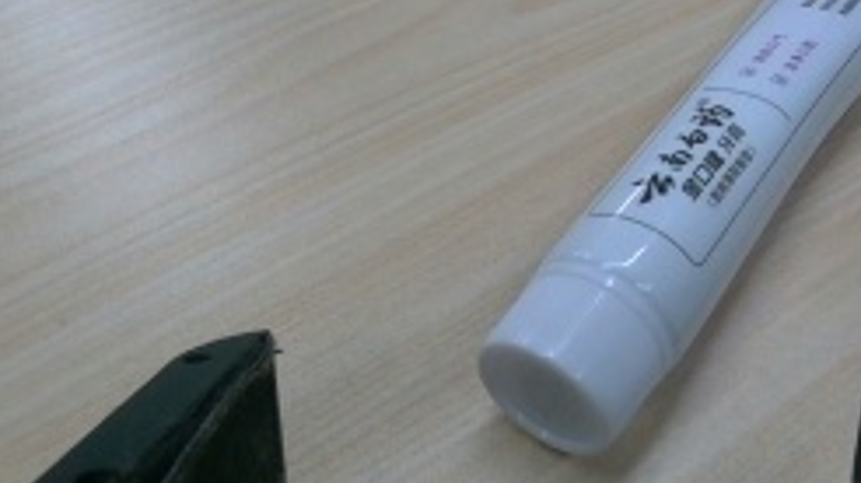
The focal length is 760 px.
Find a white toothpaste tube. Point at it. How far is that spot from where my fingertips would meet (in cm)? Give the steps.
Where the fingertips would meet: at (575, 365), depth ≈ 11.4 cm
White toothpaste tube: at (596, 330), depth ≈ 12.1 cm
Ahead = object depth − fingertip depth = 12.1 − 11.4 = 0.7 cm
Right of the fingertips ≈ 0.4 cm
Down from the fingertips ≈ -0.5 cm
Straight-line distance = √(ahead² + right² + down²) = √(0.7² + 0.4² + (-0.5)²) = 0.9 cm
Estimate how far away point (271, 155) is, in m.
0.184
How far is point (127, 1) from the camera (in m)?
0.224
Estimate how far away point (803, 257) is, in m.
0.163
